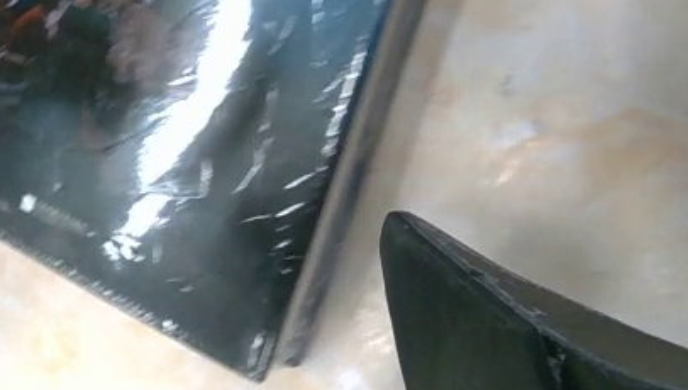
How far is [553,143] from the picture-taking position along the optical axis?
17.9 centimetres

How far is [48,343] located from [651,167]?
0.179 meters

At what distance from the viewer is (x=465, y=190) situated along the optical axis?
18.6cm

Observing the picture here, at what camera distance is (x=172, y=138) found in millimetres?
186

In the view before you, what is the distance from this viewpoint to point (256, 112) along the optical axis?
0.586 feet

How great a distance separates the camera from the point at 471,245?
0.186 m

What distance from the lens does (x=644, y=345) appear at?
0.094 meters

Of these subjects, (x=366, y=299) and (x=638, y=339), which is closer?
(x=638, y=339)

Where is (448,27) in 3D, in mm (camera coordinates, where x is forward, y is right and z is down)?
(184, 25, -41)

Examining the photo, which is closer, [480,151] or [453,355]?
[453,355]

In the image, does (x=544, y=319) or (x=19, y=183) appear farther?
(x=19, y=183)

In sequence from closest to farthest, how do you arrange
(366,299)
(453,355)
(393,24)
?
(453,355), (393,24), (366,299)

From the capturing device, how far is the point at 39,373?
23.1cm

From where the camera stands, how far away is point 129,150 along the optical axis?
190 millimetres

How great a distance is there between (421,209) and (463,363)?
0.079m

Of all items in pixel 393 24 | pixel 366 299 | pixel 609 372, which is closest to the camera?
pixel 609 372

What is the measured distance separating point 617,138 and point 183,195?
102 millimetres

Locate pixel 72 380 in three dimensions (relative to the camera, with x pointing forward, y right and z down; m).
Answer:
(0.227, -0.086, 0.059)

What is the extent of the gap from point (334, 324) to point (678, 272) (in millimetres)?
79

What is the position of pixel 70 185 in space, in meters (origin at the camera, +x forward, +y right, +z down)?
(0.197, -0.077, -0.002)

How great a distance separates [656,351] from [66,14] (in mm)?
166

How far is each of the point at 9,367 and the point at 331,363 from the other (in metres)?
0.115

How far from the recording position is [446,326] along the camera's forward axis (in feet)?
0.395
